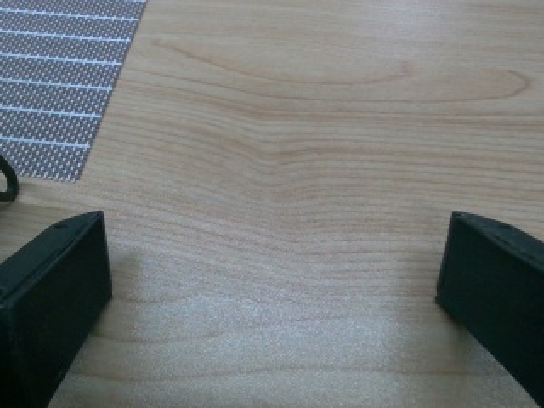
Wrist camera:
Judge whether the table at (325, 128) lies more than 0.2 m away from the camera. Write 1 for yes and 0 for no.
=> 0
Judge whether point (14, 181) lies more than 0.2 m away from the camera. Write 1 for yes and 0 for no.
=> 0
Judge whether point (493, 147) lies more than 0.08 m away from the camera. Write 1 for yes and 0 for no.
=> 1
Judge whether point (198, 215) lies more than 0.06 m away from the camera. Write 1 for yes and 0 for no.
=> 1
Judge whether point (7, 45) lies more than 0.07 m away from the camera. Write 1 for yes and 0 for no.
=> 1
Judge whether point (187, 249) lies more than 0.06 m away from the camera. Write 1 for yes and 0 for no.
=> 1
